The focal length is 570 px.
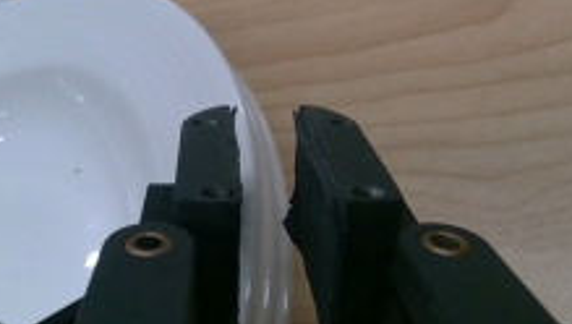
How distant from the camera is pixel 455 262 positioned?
0.233ft

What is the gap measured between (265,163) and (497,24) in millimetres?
100

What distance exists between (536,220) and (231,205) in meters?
0.10

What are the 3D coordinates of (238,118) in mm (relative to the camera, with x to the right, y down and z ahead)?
(-10, -9, 120)

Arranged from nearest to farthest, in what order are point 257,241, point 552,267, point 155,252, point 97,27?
point 155,252, point 257,241, point 552,267, point 97,27

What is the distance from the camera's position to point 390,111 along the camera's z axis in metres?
0.17

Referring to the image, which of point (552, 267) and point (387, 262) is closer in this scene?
point (387, 262)

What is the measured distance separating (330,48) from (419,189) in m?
0.06

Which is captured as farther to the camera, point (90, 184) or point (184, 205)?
point (90, 184)

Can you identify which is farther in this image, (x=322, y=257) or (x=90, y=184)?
(x=90, y=184)

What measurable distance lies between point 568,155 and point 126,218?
0.385 feet

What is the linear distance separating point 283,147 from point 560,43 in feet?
0.28

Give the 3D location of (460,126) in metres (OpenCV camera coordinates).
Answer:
(0.048, -0.010, 0.164)

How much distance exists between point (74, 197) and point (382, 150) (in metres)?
0.10

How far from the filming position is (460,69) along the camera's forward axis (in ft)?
0.57

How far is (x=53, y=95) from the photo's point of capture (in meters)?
0.18

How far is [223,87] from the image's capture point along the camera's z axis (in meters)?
0.13

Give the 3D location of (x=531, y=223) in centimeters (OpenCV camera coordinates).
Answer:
(5.8, 1.4, 14.5)

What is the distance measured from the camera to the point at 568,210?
0.472 feet

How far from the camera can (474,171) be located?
157 mm

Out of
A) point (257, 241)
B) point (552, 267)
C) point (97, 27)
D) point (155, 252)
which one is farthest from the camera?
point (97, 27)

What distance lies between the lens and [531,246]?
0.468 feet

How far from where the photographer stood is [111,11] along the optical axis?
16.9 centimetres
